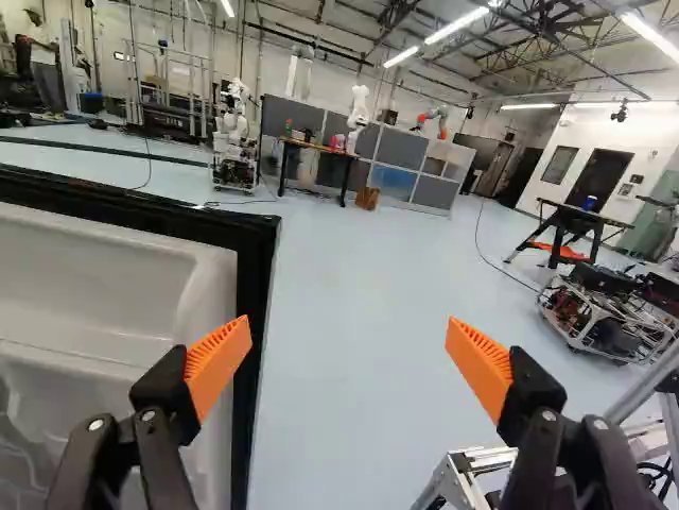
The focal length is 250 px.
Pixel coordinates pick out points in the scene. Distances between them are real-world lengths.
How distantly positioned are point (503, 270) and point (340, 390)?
261.6cm

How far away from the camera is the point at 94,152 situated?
343.1cm

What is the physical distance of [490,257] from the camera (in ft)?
10.507

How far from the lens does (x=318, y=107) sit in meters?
3.553

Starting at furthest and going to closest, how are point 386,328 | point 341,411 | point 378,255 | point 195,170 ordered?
point 195,170
point 378,255
point 386,328
point 341,411

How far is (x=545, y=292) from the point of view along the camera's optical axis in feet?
8.014

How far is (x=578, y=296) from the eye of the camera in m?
1.708

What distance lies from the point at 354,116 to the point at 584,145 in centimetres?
726.0

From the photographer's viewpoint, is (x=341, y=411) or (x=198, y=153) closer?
(x=341, y=411)

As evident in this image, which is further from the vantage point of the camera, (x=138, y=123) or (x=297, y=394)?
(x=138, y=123)

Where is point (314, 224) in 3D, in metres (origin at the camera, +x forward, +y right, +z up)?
(2.814, -0.392, 0.460)

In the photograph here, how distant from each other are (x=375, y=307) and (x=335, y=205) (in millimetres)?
2433

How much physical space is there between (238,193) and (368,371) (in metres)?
2.886

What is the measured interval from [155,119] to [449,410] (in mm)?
6604

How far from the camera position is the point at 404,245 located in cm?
284.6

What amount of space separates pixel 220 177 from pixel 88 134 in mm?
3349

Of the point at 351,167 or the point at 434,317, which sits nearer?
the point at 434,317

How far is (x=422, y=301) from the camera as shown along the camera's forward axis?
186.9cm

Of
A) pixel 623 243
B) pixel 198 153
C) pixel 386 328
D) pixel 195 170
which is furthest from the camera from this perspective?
pixel 623 243

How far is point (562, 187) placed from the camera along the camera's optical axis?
706.3 centimetres

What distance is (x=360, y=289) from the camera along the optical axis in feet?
5.938

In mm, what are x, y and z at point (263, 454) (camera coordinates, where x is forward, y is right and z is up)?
(760, -261, -567)

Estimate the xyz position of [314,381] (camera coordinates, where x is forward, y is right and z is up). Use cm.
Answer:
(103.7, -14.5, -47.3)
